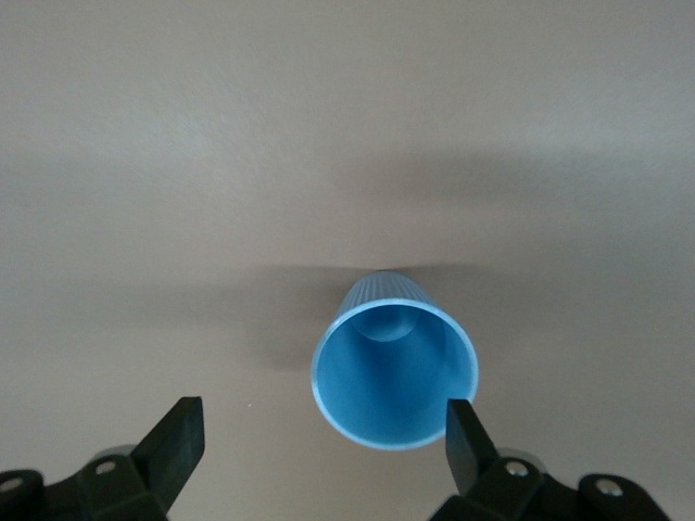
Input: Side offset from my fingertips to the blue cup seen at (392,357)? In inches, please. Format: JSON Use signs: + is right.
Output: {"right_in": 1.5}
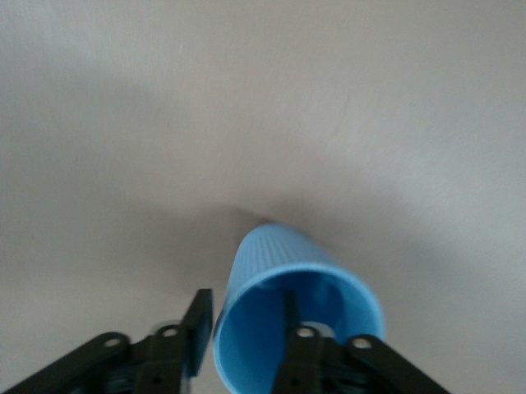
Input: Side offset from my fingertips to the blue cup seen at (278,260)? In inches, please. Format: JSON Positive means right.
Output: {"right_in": 0.6}
